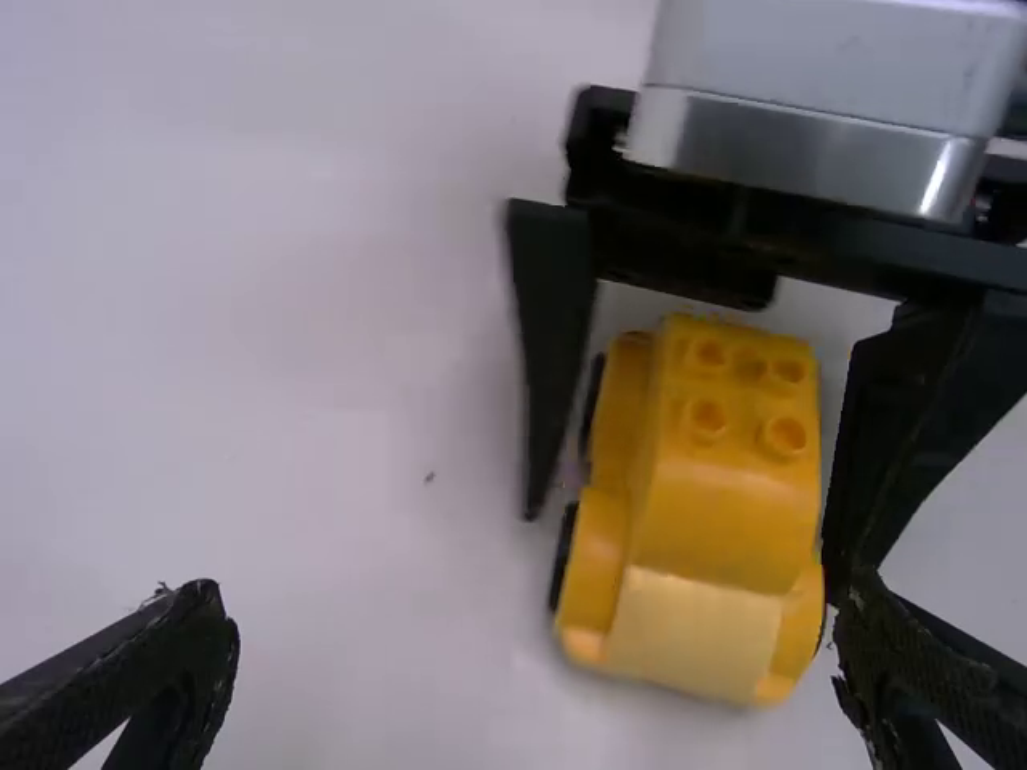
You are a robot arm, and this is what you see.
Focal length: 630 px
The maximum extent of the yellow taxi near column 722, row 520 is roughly eight centimetres.
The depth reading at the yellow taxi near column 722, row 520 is twelve centimetres.
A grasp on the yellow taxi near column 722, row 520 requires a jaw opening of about five centimetres.
